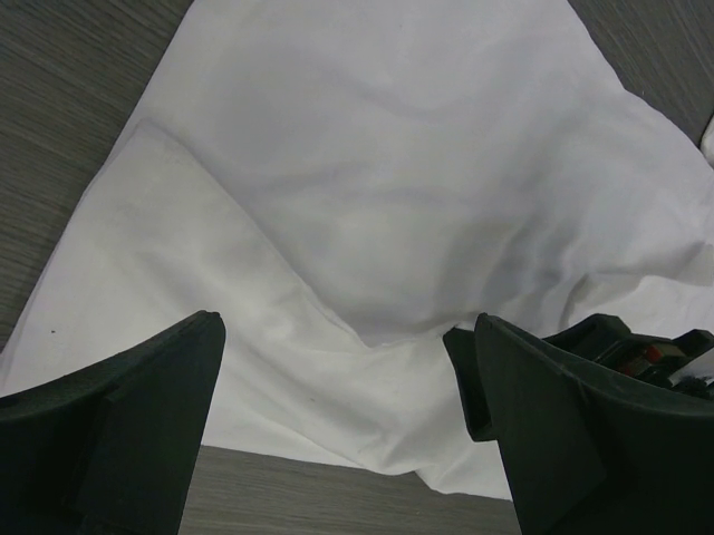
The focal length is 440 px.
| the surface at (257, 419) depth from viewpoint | 266mm |
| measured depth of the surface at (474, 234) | 288mm |
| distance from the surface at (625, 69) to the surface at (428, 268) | 206mm |
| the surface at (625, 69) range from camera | 310mm |
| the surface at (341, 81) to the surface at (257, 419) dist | 200mm |
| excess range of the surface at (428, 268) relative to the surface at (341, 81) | 53mm |
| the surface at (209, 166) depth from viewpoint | 203mm |
